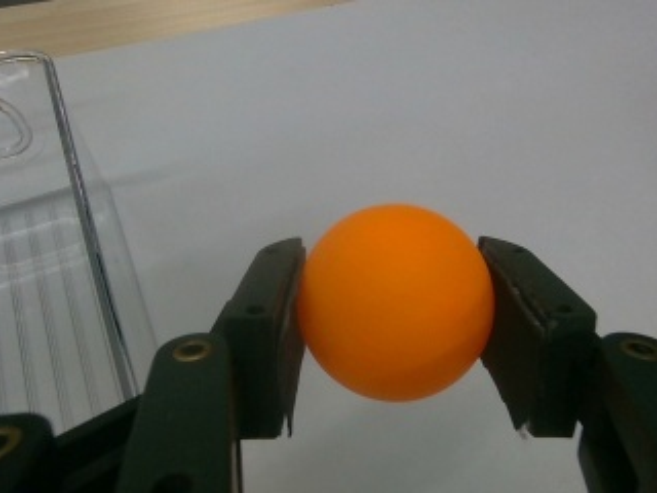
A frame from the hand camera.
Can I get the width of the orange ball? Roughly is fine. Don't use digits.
Three centimetres
